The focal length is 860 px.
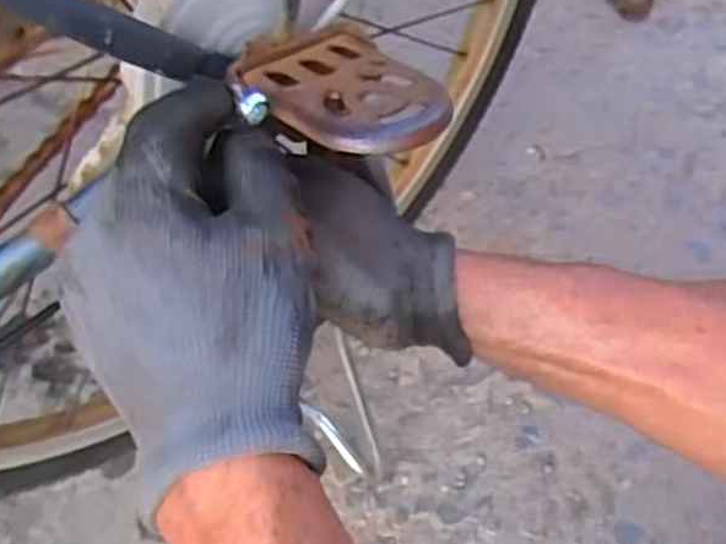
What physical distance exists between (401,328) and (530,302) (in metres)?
0.06

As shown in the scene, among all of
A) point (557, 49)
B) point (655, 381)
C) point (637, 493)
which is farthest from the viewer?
point (557, 49)

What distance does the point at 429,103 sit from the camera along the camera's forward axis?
0.33 meters

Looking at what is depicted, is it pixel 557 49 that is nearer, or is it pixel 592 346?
pixel 592 346

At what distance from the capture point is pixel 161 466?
285 millimetres

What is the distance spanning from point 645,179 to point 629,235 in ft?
0.24

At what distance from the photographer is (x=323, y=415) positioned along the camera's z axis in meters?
0.66

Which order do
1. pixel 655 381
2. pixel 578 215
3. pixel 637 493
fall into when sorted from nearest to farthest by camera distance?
pixel 655 381 < pixel 637 493 < pixel 578 215

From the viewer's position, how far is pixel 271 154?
13.12 inches

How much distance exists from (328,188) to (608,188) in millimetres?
454

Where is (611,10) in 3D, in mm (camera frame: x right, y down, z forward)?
(268, -283, 905)

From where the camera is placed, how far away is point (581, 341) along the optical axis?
0.36 metres

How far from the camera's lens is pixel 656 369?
1.150 feet

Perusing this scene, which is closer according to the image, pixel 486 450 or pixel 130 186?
pixel 130 186

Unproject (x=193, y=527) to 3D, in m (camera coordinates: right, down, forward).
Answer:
(-0.054, 0.082, 0.278)

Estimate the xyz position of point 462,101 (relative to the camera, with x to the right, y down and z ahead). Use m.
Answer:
(0.074, -0.126, 0.629)

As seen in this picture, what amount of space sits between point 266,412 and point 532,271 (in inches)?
5.77

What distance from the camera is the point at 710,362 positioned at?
0.34 m

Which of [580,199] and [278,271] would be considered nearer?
[278,271]

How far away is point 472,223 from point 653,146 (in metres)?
0.19

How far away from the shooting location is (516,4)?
1.961 feet

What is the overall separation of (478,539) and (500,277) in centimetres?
29.6

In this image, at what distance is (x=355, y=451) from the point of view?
2.124 ft
